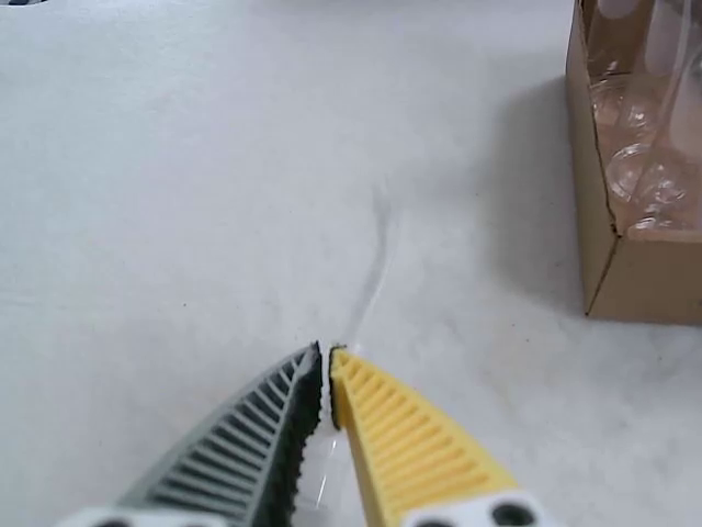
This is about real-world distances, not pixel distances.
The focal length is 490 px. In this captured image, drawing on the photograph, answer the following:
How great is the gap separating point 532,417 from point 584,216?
0.291ft

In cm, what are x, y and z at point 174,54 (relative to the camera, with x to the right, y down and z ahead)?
(-13.5, -15.7, 37.5)

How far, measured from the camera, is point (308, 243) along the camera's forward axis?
247mm

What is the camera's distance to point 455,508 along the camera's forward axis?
0.08m

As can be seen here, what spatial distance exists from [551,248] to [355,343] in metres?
0.10

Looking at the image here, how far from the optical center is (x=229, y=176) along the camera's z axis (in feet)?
0.94

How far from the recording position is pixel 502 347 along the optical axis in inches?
7.77

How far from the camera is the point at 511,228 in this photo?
0.752 ft

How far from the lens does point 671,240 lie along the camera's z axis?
15.3 centimetres

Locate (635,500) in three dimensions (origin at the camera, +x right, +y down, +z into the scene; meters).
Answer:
(0.091, 0.076, 0.160)

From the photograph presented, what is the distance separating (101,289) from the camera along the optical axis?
0.26 metres

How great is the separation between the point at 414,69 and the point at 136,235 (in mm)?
194

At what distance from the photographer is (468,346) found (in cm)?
20.0

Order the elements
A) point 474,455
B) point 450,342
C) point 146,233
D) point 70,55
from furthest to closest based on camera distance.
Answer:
point 70,55 > point 146,233 > point 450,342 > point 474,455

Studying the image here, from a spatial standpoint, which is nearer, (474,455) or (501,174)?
(474,455)

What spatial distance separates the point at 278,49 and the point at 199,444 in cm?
31.8

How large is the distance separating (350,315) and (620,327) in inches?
4.26

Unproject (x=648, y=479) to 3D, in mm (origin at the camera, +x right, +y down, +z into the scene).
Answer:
(97, 71, 162)

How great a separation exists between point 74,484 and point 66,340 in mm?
72

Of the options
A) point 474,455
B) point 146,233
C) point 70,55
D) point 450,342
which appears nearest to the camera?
point 474,455

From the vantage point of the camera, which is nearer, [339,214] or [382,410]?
[382,410]

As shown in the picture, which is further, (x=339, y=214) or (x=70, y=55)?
(x=70, y=55)

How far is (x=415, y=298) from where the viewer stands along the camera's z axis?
8.62 inches
